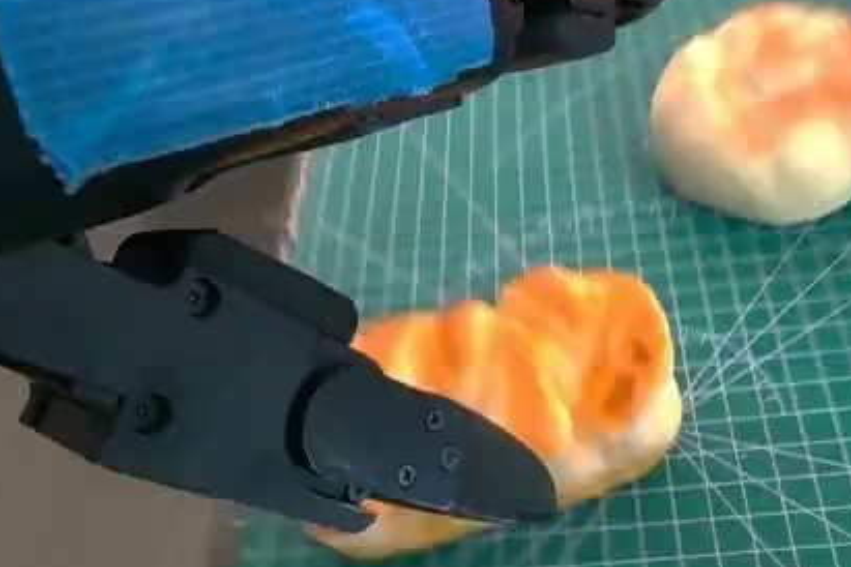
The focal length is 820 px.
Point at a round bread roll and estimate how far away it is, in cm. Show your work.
Pixel: (775, 112)
Edge pixels: (749, 218), (802, 4)
Apparent size = sqrt((802 - 749)^2 + (218 - 4)^2) = 220 px
Real size: about 7.1 cm
Distance from the camera = focal length * real size / apparent size = 820 * 7.1 / 220 = 26.5 cm
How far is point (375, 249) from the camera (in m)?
0.294
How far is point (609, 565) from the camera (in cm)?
21.3
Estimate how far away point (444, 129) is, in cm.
32.7
